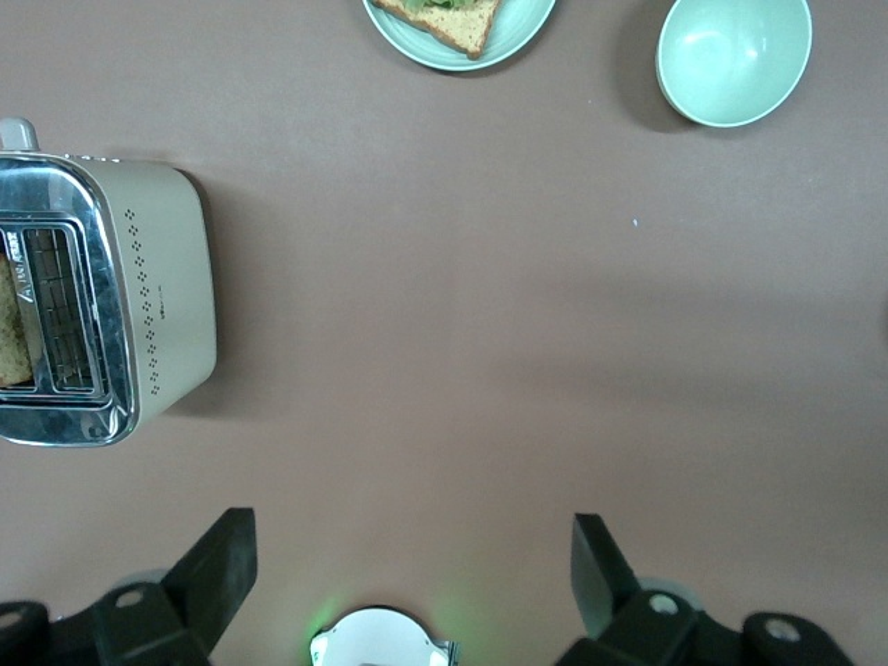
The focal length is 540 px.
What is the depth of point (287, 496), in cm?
67.9
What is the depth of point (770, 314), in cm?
59.6
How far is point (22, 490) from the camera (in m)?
0.689
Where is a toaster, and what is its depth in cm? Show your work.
Pixel: (164, 292)
Opposite edges: (108, 158), (108, 444)
Apparent span = 444 - 158 = 286 px
Actual span ≈ 25.2 cm
Depth = focal length × actual span / apparent span = 540 × 25.2 / 286 = 47.6 cm
